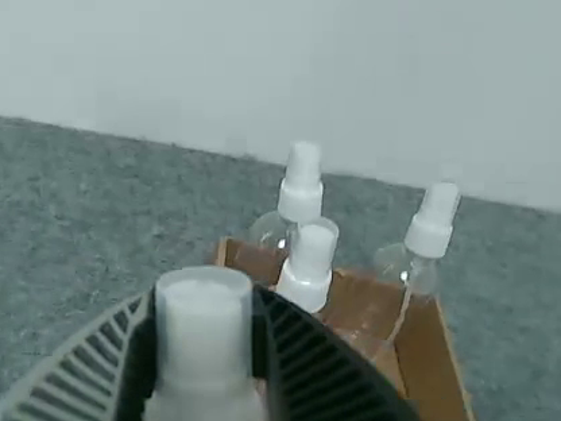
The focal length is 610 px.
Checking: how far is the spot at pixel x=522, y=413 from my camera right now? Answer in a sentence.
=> Seen from the camera, the spot at pixel x=522, y=413 lies at a depth of 47.5 cm.
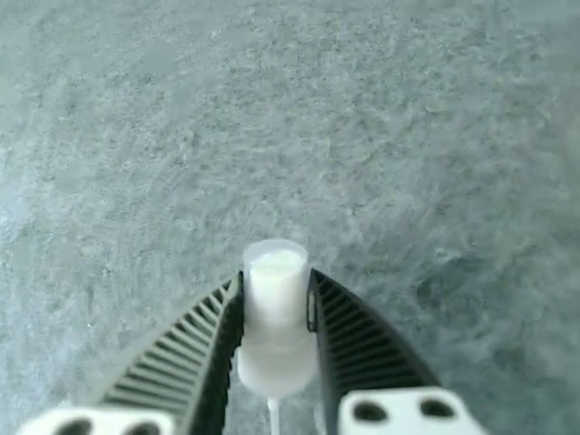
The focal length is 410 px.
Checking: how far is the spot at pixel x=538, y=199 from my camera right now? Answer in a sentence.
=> Seen from the camera, the spot at pixel x=538, y=199 lies at a depth of 18.2 cm.
